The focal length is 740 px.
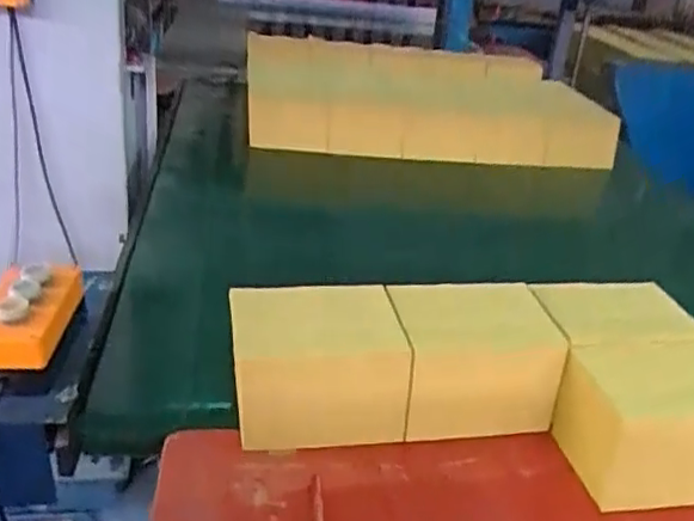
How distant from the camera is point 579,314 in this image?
76.5 cm

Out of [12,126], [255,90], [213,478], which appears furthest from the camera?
[255,90]

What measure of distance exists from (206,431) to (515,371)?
30.6 cm

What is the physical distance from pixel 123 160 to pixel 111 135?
0.046m

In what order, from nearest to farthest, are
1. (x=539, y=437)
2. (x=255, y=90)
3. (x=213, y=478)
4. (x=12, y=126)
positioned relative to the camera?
1. (x=213, y=478)
2. (x=539, y=437)
3. (x=12, y=126)
4. (x=255, y=90)

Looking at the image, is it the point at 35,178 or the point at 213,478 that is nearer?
the point at 213,478

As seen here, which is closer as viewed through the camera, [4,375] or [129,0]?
[4,375]

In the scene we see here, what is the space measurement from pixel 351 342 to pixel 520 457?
20.9 cm

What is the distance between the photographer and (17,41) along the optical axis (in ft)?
3.630

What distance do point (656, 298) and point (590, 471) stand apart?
22.3cm

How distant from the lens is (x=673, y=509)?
0.686 metres

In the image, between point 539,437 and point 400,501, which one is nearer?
point 400,501

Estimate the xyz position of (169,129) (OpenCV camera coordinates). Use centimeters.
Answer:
(-36.4, -26.8, 152.9)

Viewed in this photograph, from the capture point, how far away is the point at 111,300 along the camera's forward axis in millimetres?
880

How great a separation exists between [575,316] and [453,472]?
0.674 ft

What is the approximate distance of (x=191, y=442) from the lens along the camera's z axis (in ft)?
2.289

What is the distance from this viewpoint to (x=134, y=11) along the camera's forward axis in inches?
47.75

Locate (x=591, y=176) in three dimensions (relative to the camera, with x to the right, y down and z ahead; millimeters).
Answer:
(566, -195, 1685)

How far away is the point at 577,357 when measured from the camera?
0.711 metres

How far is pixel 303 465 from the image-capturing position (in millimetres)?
687

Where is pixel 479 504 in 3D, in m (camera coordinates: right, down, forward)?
(0.122, 0.224, 0.674)

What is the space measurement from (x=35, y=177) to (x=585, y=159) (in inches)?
52.50

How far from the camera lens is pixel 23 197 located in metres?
1.246
